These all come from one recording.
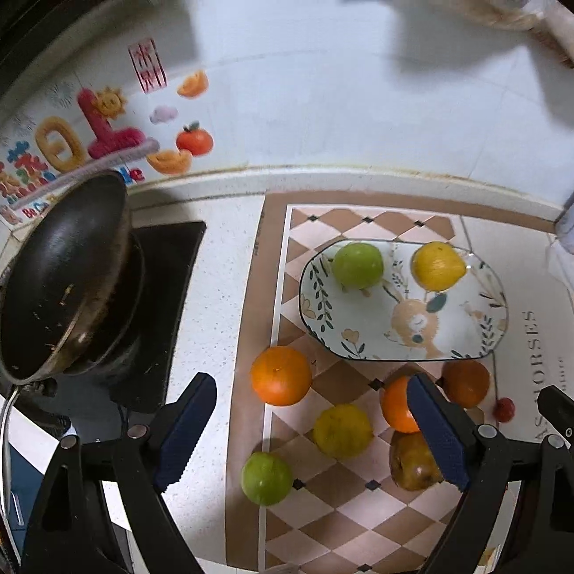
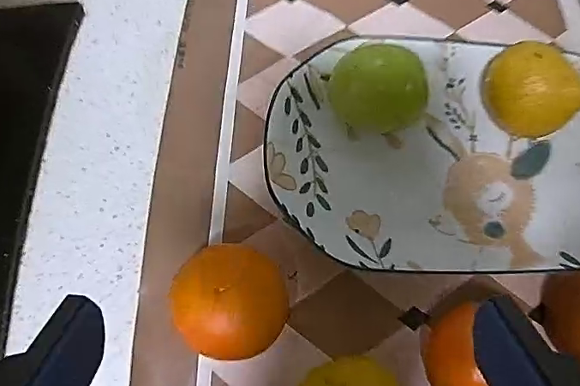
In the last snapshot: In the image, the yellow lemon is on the right.
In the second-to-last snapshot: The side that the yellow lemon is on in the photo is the right.
